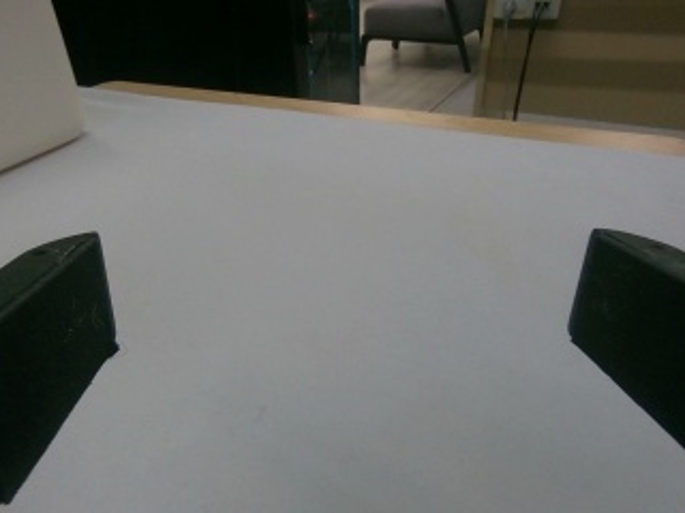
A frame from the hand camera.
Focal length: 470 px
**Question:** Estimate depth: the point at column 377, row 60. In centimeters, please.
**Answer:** 353.9 centimeters

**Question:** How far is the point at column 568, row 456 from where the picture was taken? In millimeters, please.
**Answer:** 171 millimeters

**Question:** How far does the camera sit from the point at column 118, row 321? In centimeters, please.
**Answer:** 23.6 centimeters

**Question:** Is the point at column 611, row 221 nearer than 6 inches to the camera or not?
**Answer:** no

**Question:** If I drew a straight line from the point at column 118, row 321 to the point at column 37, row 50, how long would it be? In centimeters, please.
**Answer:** 31.2 centimeters

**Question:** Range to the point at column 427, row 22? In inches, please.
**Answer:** 115.6 inches

